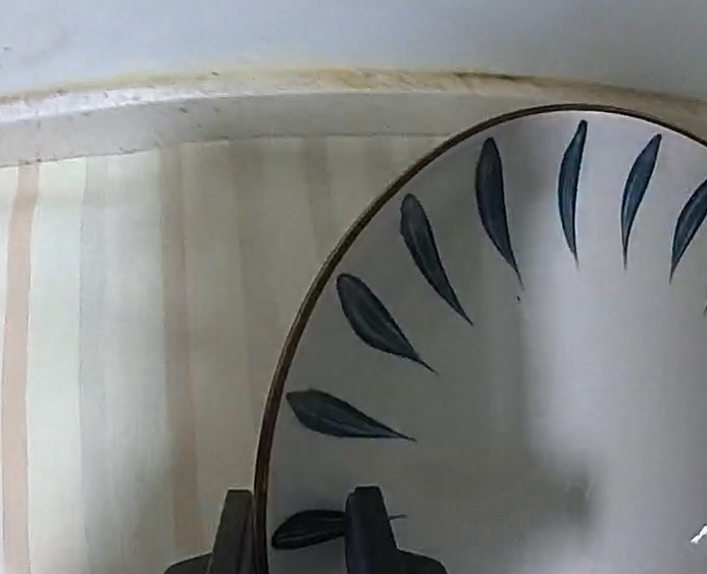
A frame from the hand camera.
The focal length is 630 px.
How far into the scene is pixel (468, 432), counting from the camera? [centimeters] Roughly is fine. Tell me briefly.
Seen from the camera, pixel (468, 432) lies at a depth of 14 cm.
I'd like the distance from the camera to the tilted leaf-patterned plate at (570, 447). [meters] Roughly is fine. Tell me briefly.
The tilted leaf-patterned plate at (570, 447) appears at a camera distance of 0.15 m.
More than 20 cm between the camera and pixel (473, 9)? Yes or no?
yes
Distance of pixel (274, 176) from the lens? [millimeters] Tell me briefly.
Pixel (274, 176) has a depth from the camera of 332 mm.
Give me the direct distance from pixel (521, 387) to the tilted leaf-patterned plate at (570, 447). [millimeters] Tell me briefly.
The real-world distance between pixel (521, 387) and the tilted leaf-patterned plate at (570, 447) is approximately 23 mm.
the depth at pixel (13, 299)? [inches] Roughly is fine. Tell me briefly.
Measured from the camera, pixel (13, 299) is 11 in away.
